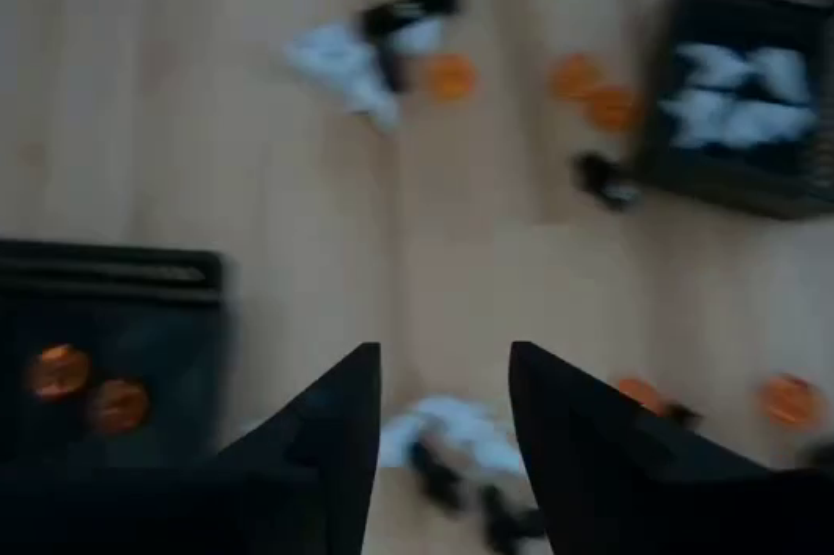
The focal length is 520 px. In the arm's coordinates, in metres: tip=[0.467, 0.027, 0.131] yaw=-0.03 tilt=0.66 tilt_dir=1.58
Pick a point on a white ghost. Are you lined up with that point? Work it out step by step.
White ghost: pixel (723, 69)
Where the gripper would land if it went straight down: (424, 399)
Gap right in the image ~ 0.159 m
Gap up in the image ~ 0.169 m
Image right, in the arm's axes = (cos(yaw), sin(yaw)) = (cos(-0.03), sin(-0.03)) = (1.000, -0.030)
Image up, in the arm's axes = (-sin(yaw), cos(yaw)) = (0.030, 1.000)
Move = gap right * image right + gap up * image up = 0.159 * (1.000, -0.030) + 0.169 * (0.030, 1.000) = (0.164, 0.164) m
Target = tip + move = (0.467, 0.027) + (0.164, 0.164) = (0.631, 0.191) m
Distance to move = sqrt(0.164**2 + 0.164**2) = 0.232 m
Lined up (within 0.02 m)? 0.232 >= 0.02, so no
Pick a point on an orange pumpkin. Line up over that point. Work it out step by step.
Orange pumpkin: pixel (450, 68)
Where the gripper would land if it went straight down: (424, 399)
Gap right in the image ~ 0.016 m
Gap up in the image ~ 0.176 m
Image right, in the arm's axes = (cos(yaw), sin(yaw)) = (cos(-0.03), sin(-0.03)) = (1.000, -0.030)
Image up, in the arm's axes = (-sin(yaw), cos(yaw)) = (0.030, 1.000)
Move = gap right * image right + gap up * image up = 0.016 * (1.000, -0.030) + 0.176 * (0.030, 1.000) = (0.021, 0.176) m
Target = tip + move = (0.467, 0.027) + (0.021, 0.176) = (0.488, 0.203) m
Distance to move = sqrt(0.021**2 + 0.176**2) = 0.177 m
Lined up before the move (within 0.02 m)? 0.177 >= 0.02, so no
